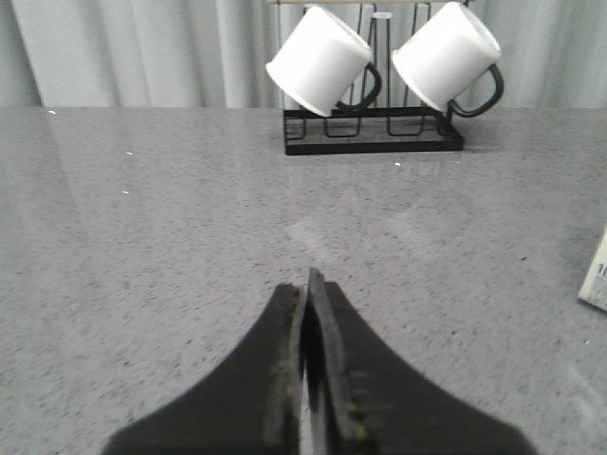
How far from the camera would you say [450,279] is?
0.37 metres

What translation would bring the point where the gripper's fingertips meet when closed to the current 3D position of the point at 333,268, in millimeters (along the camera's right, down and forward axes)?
(24, 16, 264)

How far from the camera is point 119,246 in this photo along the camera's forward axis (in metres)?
0.41

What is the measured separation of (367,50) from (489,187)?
196 mm

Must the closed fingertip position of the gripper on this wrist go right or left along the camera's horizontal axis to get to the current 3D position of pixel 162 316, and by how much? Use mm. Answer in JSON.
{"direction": "left", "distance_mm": 101}

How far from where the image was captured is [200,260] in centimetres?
39.3

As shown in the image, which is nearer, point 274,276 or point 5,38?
point 274,276

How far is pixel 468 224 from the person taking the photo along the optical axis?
17.43 inches

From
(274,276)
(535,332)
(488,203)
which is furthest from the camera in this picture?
(488,203)

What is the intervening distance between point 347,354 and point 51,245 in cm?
40.3

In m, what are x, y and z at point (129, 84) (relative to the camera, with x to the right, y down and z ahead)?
(-0.268, -0.190, 0.724)

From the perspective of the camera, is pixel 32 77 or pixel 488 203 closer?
pixel 488 203

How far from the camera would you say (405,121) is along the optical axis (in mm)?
660

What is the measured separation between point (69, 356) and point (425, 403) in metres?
0.30

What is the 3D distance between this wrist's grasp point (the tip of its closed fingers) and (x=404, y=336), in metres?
0.22

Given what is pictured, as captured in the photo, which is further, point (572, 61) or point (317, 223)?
point (572, 61)

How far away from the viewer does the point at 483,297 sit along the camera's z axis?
0.35m

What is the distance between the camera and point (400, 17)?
62.8 centimetres

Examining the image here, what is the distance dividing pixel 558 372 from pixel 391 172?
0.947ft

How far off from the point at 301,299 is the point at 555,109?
2.499ft

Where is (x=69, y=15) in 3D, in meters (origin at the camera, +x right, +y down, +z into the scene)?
(-0.328, -0.270, 0.661)

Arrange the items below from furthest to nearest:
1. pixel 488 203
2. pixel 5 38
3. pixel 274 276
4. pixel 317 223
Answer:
pixel 5 38
pixel 488 203
pixel 317 223
pixel 274 276

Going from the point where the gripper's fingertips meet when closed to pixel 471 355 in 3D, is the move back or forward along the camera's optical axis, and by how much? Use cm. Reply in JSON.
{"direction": "forward", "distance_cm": 19.0}

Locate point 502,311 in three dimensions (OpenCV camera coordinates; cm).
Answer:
(14.4, 7.5, 34.2)

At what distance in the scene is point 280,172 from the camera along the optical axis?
1.758ft

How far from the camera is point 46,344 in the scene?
314mm

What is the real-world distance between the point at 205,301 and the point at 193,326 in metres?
0.03
